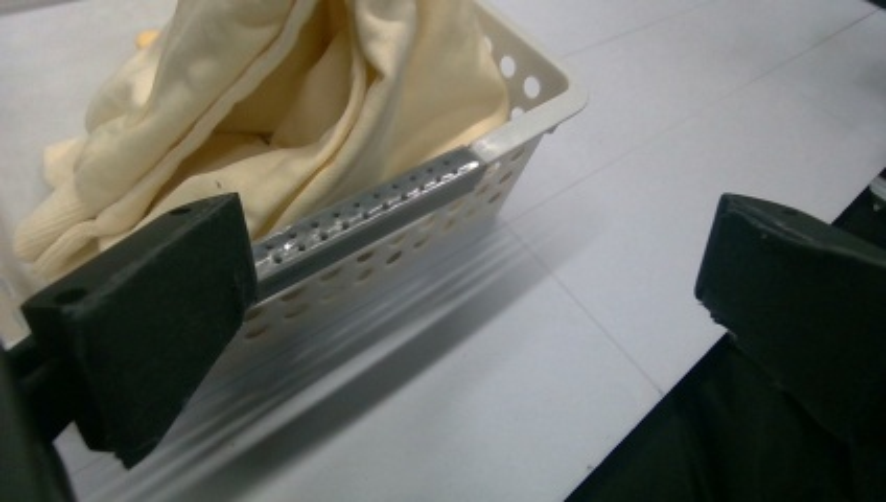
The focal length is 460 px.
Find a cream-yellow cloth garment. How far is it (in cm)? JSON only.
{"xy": [285, 99], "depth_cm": 16.1}
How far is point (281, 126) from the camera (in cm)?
16.6
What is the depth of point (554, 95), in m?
0.179
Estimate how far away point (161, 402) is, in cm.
6.5
